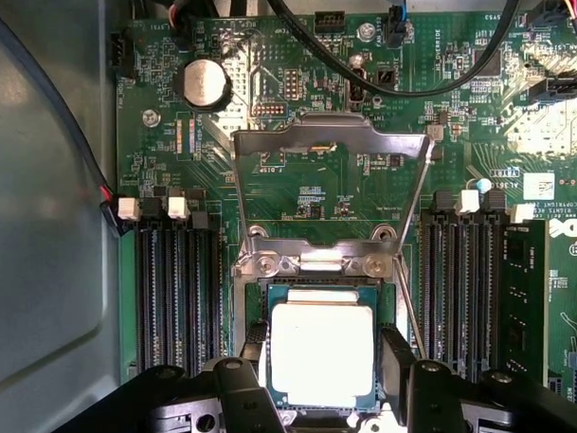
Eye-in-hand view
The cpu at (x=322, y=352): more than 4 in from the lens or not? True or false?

True.

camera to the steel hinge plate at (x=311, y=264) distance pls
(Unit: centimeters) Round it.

16

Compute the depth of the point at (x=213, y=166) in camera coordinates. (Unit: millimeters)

165

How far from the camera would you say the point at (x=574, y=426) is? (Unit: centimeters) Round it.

7

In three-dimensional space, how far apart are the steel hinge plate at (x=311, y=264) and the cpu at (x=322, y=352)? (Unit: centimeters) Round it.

4

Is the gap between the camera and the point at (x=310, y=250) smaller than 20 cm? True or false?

True.

